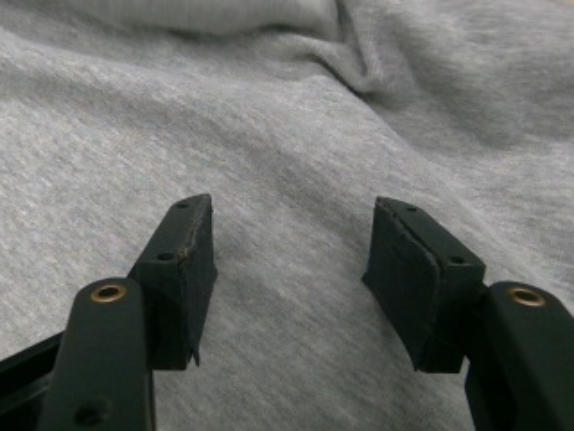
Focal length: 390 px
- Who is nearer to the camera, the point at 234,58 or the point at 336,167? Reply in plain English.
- Going with the point at 336,167.
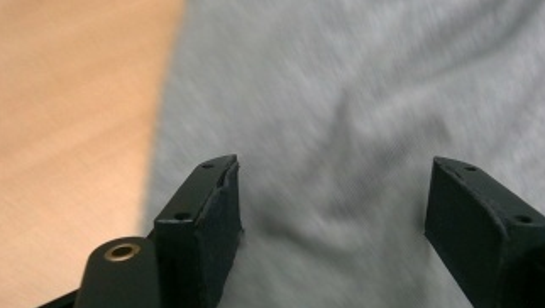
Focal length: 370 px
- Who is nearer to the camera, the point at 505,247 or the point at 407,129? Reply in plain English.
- Going with the point at 505,247.
